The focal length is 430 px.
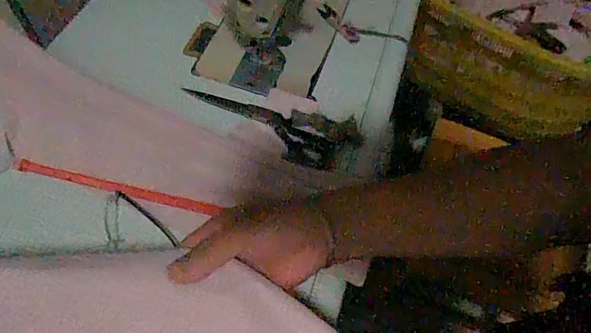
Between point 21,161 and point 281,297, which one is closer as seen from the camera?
point 281,297

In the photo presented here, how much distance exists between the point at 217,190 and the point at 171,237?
0.240 ft

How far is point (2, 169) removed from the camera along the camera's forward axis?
0.513 m

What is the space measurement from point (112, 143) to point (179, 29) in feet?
0.735

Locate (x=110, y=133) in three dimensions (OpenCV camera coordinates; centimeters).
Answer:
(-22.7, -4.1, 53.1)

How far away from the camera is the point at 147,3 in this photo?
61.6 cm

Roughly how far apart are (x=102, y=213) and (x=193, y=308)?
0.724 feet

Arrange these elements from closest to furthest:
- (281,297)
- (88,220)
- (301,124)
1. (281,297)
2. (88,220)
3. (301,124)

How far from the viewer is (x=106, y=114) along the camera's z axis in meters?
0.533

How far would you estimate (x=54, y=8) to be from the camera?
1.930 ft

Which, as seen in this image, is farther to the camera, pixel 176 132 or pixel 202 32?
pixel 202 32

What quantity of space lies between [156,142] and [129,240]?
12.1 cm

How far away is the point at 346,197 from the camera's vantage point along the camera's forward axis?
45.6 centimetres

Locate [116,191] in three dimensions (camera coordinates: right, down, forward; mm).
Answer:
(-207, 29, 501)

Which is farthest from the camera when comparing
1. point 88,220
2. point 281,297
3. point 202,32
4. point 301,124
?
point 202,32

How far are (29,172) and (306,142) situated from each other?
1.105 feet

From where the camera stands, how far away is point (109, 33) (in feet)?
2.047

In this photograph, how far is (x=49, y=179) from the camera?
51.5 cm

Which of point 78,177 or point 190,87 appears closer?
point 78,177

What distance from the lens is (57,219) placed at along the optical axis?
495 mm

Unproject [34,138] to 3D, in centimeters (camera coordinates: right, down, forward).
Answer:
(-31.6, -3.3, 52.5)

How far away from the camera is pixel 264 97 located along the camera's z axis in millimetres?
608

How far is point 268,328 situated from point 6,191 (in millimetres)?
373
